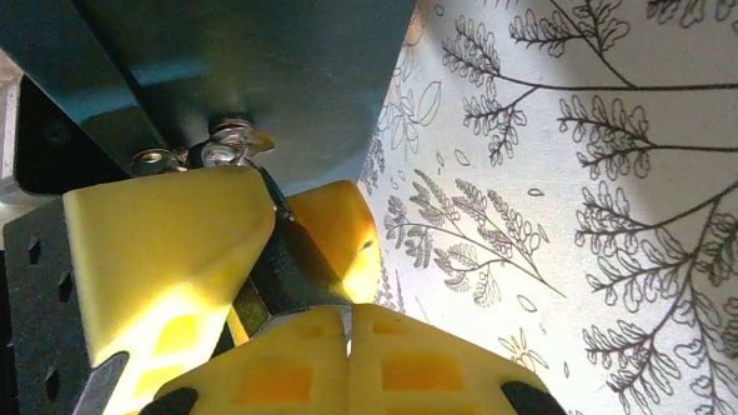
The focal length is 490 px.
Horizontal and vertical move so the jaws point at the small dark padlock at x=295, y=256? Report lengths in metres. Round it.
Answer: 0.01 to the left; 0.01 up
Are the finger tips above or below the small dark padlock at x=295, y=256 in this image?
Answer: below
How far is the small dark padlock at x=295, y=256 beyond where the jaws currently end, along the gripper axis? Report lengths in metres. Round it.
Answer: 0.01
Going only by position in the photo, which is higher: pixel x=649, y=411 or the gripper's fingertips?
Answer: the gripper's fingertips
